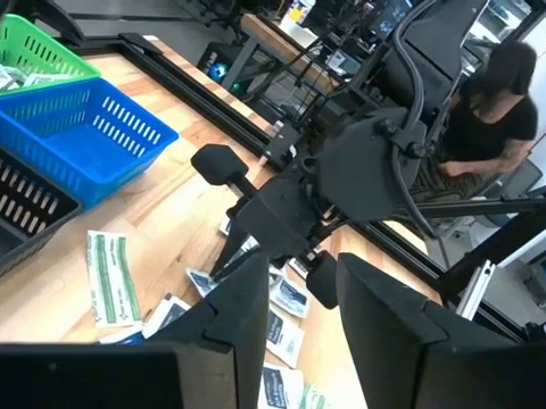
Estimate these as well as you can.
jaw alignment to the blue bin at column 73, row 126 ... Left: 23.2 centimeters, then up: 0.1 centimeters
TCP to the blue bin at column 73, row 126 along tool axis ... 31.7 centimeters
